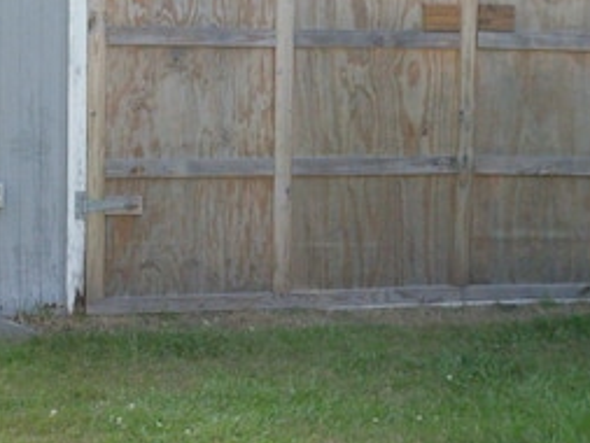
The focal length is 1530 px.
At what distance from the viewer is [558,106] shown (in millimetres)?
8860

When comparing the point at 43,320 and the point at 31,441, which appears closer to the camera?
the point at 31,441

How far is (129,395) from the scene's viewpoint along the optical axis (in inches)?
255

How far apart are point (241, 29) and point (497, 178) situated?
173 centimetres

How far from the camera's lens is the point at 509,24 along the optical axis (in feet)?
28.6

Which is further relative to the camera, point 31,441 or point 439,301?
point 439,301

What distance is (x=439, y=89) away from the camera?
863cm

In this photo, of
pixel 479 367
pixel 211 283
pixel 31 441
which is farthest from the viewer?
pixel 211 283

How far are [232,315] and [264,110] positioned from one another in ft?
3.70

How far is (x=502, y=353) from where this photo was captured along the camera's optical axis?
746 centimetres

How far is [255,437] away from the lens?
584cm

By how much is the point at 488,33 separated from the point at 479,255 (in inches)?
49.7

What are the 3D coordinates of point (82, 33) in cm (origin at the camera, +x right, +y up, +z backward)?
(-111, 98, -796)

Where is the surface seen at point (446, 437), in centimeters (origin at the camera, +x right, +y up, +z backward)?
(58, -82, -593)

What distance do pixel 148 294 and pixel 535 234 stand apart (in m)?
2.29

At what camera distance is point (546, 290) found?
8.89 m

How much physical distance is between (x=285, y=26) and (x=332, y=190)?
0.94 metres

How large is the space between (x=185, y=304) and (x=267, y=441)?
2569 millimetres

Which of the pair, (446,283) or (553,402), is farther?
(446,283)

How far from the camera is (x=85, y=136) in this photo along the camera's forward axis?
8.02 metres

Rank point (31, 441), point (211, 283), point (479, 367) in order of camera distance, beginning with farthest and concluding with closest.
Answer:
point (211, 283), point (479, 367), point (31, 441)

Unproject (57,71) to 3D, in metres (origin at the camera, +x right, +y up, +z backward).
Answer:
(-1.24, 0.78, -7.95)

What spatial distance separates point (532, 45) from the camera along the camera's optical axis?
8.75 m
